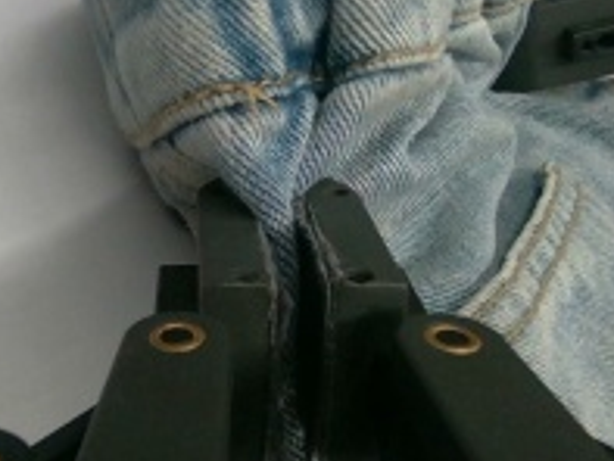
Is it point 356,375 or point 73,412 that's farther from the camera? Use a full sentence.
As for point 356,375 and point 73,412, the farther away is point 73,412.
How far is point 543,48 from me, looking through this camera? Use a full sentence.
The range from the camera to point 543,48 is 18.6cm.
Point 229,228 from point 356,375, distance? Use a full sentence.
The Euclidean distance from point 229,228 to point 356,375 measures 2.4cm.
